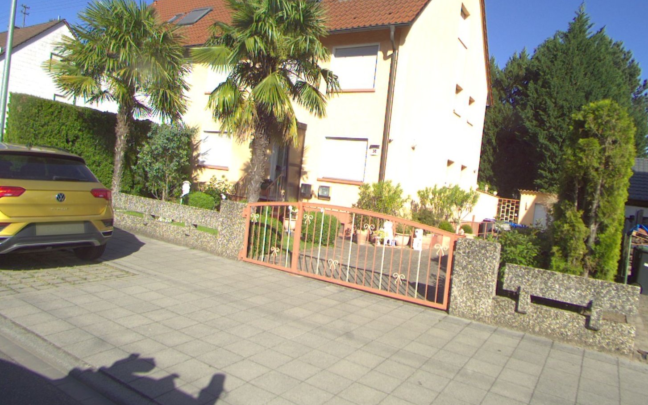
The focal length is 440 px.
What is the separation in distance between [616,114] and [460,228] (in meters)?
11.5

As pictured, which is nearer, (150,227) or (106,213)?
(106,213)

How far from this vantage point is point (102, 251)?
6525mm

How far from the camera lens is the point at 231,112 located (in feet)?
30.3

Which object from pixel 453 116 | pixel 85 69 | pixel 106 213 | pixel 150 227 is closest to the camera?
pixel 106 213

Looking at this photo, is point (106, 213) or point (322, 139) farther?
point (322, 139)

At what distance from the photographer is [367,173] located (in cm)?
1298

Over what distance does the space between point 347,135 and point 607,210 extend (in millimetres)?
9158

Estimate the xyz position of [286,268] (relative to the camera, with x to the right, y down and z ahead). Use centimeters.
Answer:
(-59, 101, 703)

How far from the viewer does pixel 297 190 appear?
14.4 meters

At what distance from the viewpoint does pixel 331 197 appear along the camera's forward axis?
44.7 feet

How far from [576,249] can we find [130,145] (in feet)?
44.5

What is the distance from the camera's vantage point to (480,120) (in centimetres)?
1903

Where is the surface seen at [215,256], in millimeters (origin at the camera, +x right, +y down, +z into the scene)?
(-1883, 897, 7752)

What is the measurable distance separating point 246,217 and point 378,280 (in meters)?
2.44

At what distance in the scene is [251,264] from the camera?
742 centimetres

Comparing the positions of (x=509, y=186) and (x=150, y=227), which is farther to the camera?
(x=509, y=186)

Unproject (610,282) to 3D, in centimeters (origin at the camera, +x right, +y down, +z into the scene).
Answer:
(332, 89, 501)

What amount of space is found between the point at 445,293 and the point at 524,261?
171 centimetres

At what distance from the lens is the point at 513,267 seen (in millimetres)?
5128

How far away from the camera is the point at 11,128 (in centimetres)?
1208

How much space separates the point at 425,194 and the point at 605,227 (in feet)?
26.3

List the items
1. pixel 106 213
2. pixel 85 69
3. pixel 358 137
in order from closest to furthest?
pixel 106 213 < pixel 85 69 < pixel 358 137
